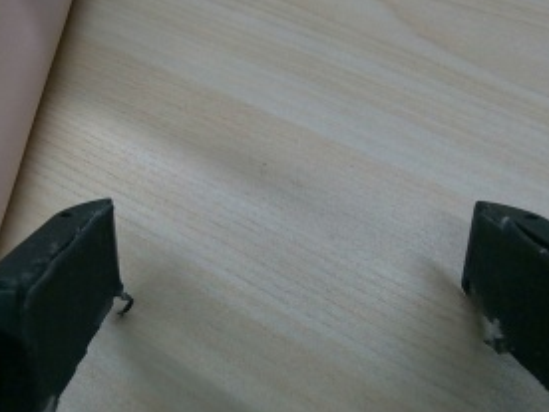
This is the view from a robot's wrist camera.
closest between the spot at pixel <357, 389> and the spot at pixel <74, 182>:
The spot at pixel <357, 389>
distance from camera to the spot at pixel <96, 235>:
7.8 centimeters
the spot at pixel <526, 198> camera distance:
12.0 centimeters
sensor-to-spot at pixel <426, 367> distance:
10.0 centimeters
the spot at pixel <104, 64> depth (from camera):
14.1 centimeters
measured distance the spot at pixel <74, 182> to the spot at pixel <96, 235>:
5.1 centimeters
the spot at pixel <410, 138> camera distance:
12.8 centimeters
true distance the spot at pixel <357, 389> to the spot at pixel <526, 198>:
6.9 centimeters
